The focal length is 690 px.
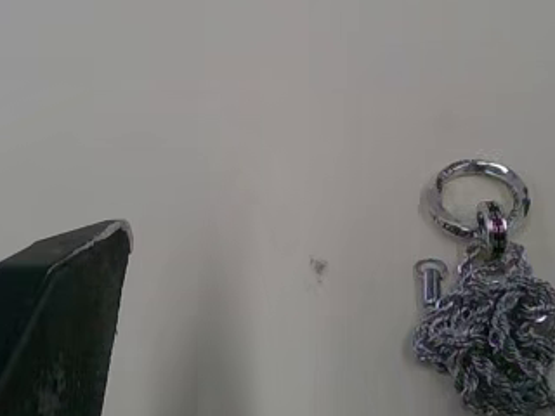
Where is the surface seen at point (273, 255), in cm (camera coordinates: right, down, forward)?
(-0.1, 1.0, 14.2)

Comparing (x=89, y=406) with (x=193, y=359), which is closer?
(x=89, y=406)

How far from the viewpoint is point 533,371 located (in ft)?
0.394

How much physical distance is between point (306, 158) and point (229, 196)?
0.76 inches

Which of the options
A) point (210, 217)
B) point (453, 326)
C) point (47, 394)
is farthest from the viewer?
point (210, 217)

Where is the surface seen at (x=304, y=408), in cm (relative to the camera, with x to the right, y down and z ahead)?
(0.5, 3.6, 12.6)

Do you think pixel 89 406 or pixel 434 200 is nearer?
pixel 89 406

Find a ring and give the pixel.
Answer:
(519,189)

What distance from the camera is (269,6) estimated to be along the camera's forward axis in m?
0.183

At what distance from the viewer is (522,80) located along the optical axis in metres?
0.159

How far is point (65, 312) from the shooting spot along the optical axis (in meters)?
0.077

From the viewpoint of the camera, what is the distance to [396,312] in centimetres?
13.3

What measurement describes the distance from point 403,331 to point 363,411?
17mm

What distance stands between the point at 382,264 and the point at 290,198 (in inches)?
0.99

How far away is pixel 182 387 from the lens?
130mm

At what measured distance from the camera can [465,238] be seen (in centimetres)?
13.9

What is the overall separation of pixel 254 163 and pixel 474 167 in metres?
0.049

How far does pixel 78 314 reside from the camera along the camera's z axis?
0.081m
